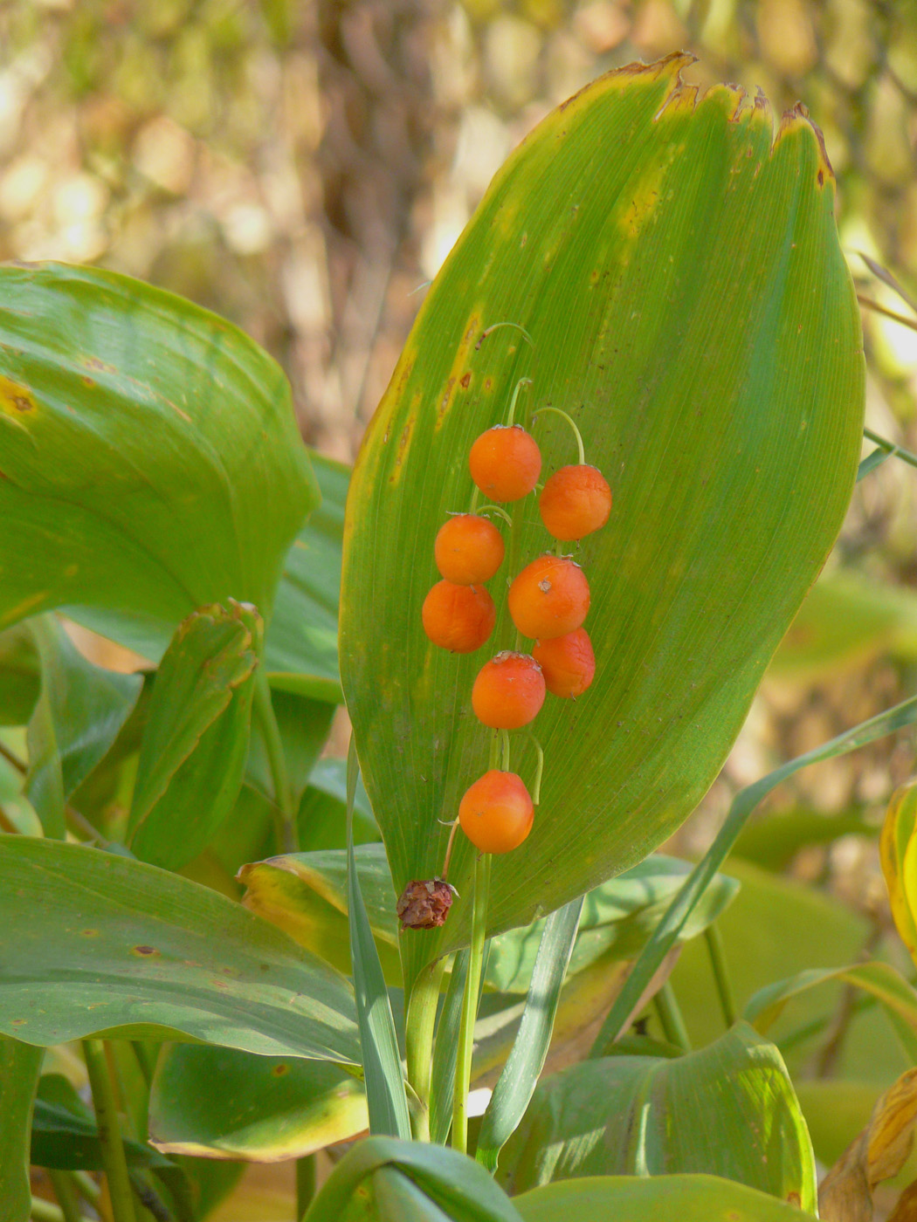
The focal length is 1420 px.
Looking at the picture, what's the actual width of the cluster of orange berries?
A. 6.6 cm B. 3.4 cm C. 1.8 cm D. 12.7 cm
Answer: C
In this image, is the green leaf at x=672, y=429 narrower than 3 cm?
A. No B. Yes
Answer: A
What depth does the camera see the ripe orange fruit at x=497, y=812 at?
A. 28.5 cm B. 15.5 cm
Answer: B
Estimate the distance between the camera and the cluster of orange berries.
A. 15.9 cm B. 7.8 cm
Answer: A
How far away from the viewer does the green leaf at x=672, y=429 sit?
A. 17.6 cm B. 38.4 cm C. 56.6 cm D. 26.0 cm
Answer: A
